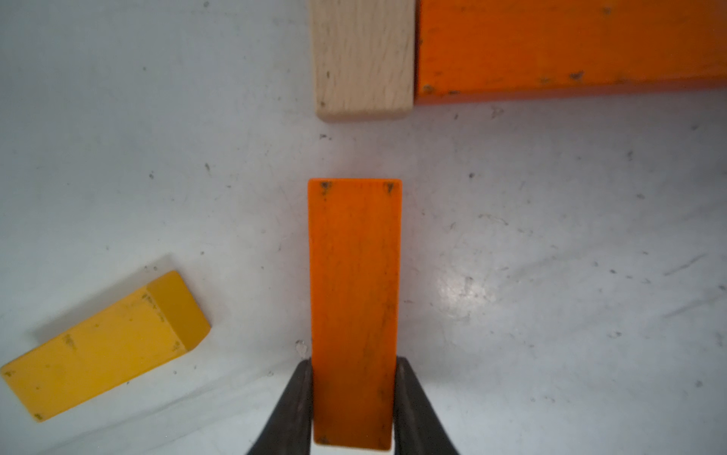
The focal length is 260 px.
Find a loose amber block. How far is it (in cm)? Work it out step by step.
Location: (106, 346)
Edges: (87, 318), (124, 382)
Size in the image = √((124 - 87)² + (382 - 318)²) = 74 px
Actual size ≈ 2.8 cm
Distance = focal length × actual size / size in the image = 260 × 2.8 / 74 = 9.8 cm
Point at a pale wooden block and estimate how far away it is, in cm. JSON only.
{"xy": [362, 58], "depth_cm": 7.0}
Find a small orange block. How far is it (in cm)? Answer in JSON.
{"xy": [354, 307], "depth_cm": 7.9}
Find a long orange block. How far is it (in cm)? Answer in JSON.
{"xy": [570, 43], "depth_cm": 6.6}
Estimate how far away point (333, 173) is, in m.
0.090
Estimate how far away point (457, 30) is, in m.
0.068
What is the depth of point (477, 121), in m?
0.082
